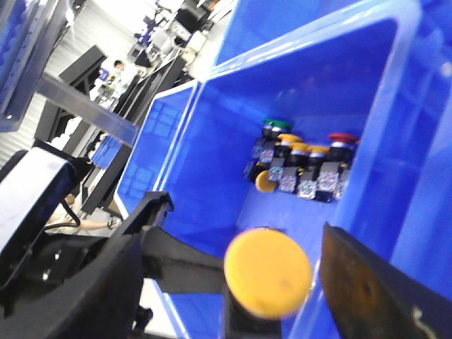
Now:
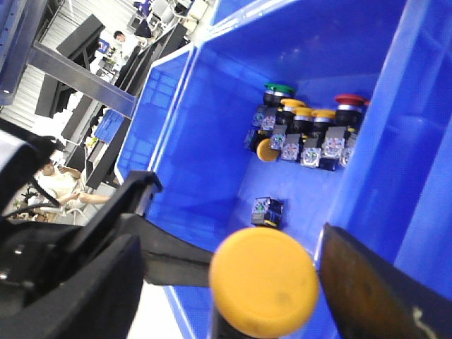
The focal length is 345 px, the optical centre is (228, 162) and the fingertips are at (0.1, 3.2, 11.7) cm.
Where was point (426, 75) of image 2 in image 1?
[405, 125]
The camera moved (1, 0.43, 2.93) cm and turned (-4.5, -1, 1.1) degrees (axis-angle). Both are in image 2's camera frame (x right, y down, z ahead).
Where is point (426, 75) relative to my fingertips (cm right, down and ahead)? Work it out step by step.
Same point in image 1: (405, 125)
Lens distortion: small
Corrected for the turn = (405, 125) rotated by (4.5, 1, -1.1) degrees = (414, 93)
Disparity in y = 93 − 75 = 18 px
Pixels from centre = 93 − 162 = -69 px
Depth = (focal length × move down − pixels from centre × move ahead) / disparity = (345 × 0.43 − (-69) × 2.93) / 18 = (148.35 − (-202.17)) / 18 = 350.52 / 18 = 19.5 cm
Right of the camera ≈ 11.1 cm
Down from the camera ≈ -4.8 cm
From the fingertips = (right, down, depth) − fingertips = (11.1, -4.8, 19.5) − (0.1, 3.2, 11.7) = (11.0, -8.0, 7.8) cm
Would closing now pinch that exact spot? no
